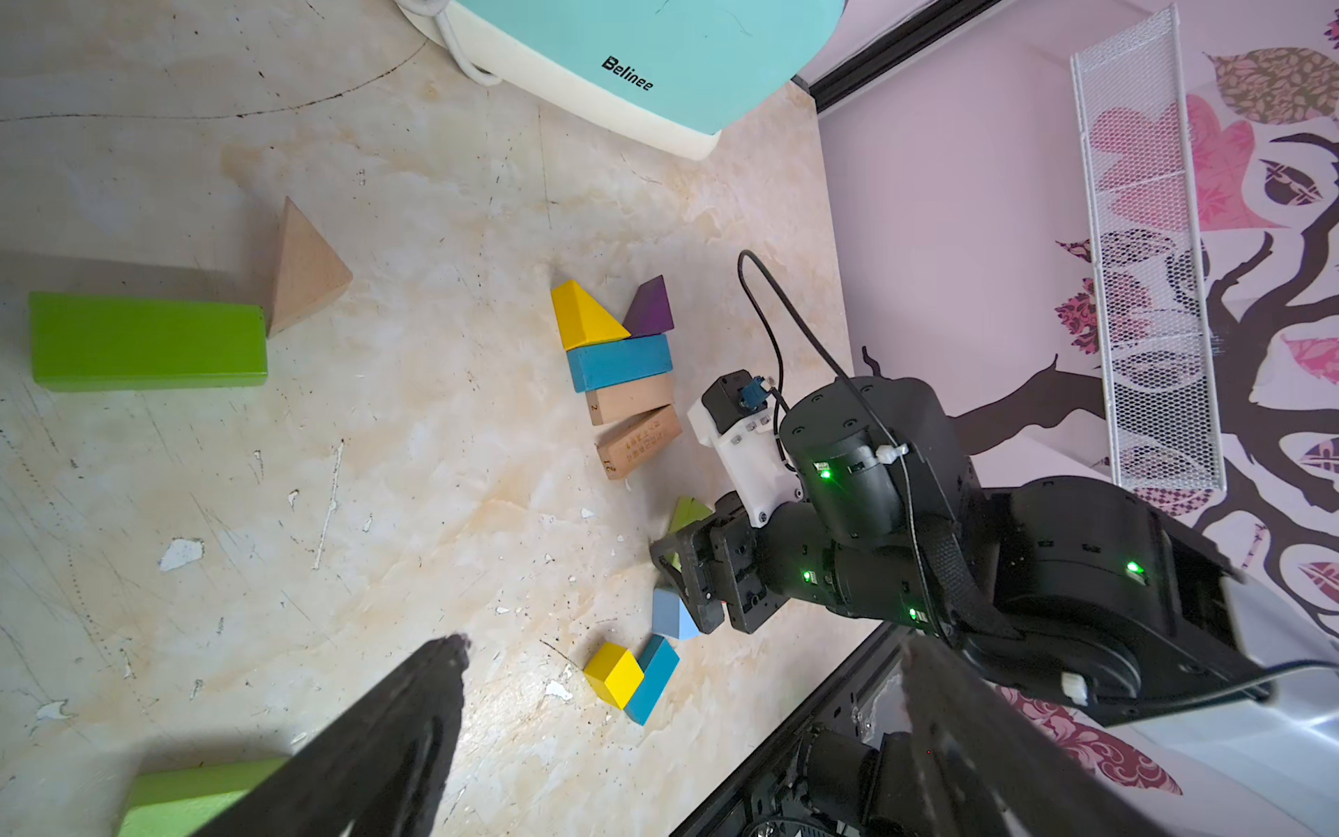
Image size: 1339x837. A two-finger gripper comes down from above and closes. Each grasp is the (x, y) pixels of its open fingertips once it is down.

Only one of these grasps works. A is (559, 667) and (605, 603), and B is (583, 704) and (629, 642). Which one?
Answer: B

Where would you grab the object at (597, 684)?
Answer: [[584, 704], [628, 642]]

